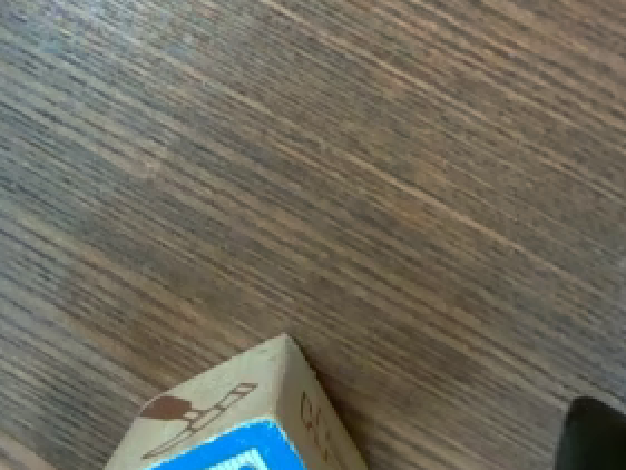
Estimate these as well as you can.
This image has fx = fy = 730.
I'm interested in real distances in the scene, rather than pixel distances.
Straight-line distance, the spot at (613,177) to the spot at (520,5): 0.029 metres.
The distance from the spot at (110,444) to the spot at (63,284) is 0.029 metres.
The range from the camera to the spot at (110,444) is 0.125 metres.
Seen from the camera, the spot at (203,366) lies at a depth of 0.121 metres.
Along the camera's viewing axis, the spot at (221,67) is 0.111 metres out.
